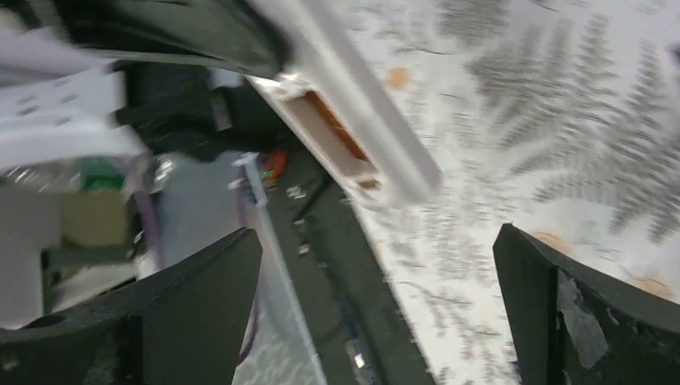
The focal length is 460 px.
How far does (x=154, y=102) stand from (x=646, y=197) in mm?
342

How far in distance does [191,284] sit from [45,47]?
2.234 ft

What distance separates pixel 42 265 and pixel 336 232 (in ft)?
7.03

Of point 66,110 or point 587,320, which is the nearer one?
point 587,320

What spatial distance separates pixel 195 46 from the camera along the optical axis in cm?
16.4

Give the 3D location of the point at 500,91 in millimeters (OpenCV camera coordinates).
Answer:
(100, -63, 274)

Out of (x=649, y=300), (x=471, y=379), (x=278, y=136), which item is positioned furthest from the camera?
(x=278, y=136)

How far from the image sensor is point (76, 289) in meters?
2.35

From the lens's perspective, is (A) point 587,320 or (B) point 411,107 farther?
(B) point 411,107

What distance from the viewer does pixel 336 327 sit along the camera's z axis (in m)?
0.39

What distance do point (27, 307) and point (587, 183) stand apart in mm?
2325

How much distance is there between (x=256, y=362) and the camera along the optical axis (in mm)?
503

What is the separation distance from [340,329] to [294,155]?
0.555ft

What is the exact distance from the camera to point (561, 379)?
0.09 meters

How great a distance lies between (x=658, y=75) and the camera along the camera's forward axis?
20.4 cm

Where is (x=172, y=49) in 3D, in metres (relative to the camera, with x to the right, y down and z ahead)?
(-0.060, -0.052, 0.168)

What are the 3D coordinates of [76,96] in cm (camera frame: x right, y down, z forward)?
(-20.4, -7.5, 36.9)

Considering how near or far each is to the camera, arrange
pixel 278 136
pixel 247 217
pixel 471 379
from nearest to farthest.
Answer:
pixel 471 379 → pixel 278 136 → pixel 247 217

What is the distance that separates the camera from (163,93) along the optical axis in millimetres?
371

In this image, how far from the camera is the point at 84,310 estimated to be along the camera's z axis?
0.277 feet

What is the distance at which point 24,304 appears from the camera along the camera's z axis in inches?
78.84

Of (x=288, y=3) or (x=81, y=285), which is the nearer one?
(x=288, y=3)

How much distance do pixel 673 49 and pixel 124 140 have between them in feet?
1.24
